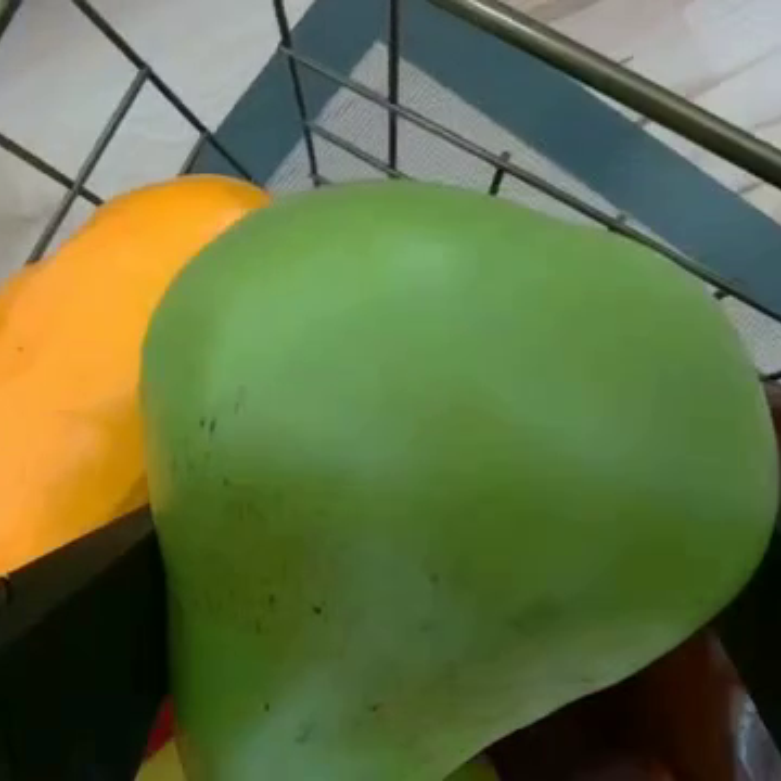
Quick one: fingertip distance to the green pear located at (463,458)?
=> 0.041 meters
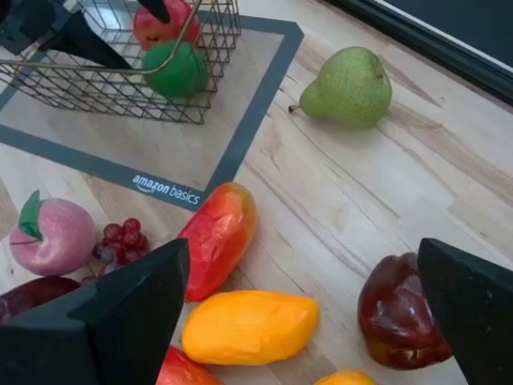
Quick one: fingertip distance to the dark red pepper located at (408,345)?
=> 0.172 meters
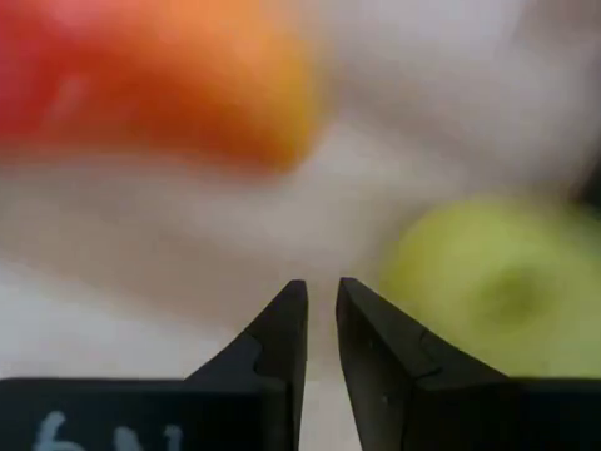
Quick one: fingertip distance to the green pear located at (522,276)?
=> 0.072 meters
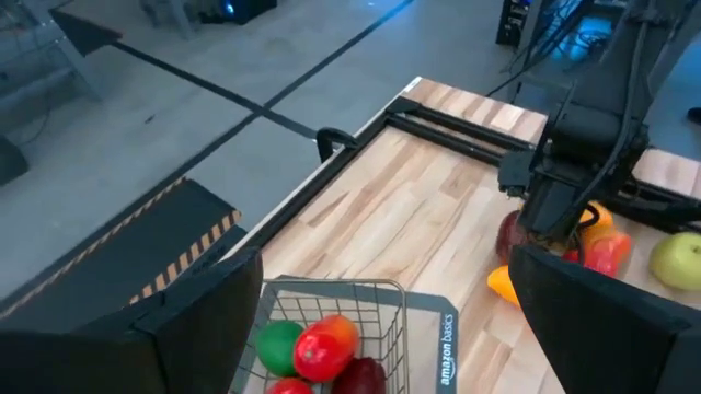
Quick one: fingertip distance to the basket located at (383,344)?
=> 0.417 meters
